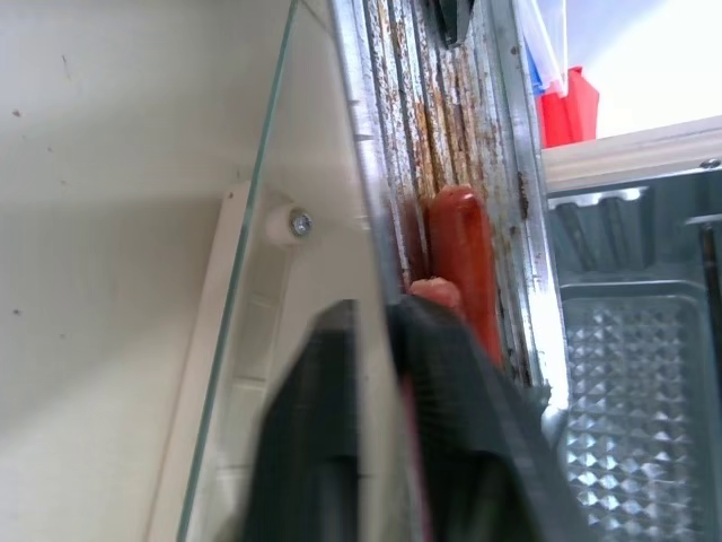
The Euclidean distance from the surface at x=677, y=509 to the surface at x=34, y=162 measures 394 mm.
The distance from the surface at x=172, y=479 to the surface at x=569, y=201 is 252 mm.
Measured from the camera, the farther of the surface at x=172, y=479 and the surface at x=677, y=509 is the surface at x=677, y=509.
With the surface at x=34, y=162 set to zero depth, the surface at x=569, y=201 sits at 136 mm.
